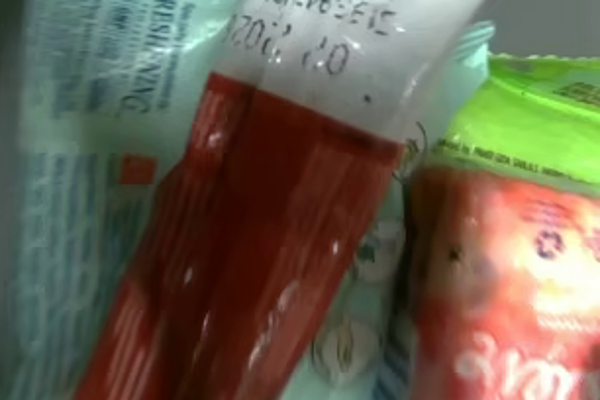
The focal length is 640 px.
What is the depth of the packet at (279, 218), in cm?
9.1
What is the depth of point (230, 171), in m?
0.088
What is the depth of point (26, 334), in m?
0.097
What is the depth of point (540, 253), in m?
0.104
